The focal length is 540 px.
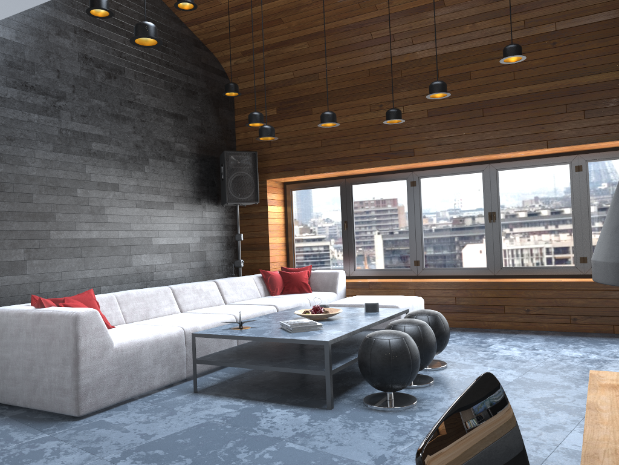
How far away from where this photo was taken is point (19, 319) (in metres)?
3.63

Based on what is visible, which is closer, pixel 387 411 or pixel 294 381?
pixel 387 411

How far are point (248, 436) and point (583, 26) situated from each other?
207 inches

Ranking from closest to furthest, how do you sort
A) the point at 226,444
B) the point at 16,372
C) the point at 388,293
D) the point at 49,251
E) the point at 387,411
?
the point at 226,444
the point at 387,411
the point at 16,372
the point at 49,251
the point at 388,293

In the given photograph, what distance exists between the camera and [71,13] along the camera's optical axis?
5.39 m

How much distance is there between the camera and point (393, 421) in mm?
3101

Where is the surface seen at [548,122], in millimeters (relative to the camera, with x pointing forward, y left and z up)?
(5752, -2565, 1172)

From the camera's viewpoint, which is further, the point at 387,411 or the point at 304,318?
the point at 304,318

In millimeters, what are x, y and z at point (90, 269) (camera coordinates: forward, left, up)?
(5458, 2225, -384)

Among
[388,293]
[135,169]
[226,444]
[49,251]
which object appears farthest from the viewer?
[388,293]

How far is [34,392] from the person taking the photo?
11.6ft

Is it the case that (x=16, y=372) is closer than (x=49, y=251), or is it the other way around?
(x=16, y=372)

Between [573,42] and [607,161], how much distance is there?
134 centimetres

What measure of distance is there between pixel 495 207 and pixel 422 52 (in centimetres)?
204

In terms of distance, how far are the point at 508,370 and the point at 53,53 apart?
501 cm

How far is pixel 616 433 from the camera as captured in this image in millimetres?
871

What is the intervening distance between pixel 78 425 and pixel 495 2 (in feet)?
18.4

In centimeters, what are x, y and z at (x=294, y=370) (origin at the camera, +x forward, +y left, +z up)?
(349, 10, -90)

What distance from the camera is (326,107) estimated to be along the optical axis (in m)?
7.04

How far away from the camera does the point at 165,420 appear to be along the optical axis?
3.29m

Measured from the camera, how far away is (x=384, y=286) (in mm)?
6650

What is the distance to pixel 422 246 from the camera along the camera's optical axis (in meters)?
6.90

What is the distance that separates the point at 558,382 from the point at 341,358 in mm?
1533
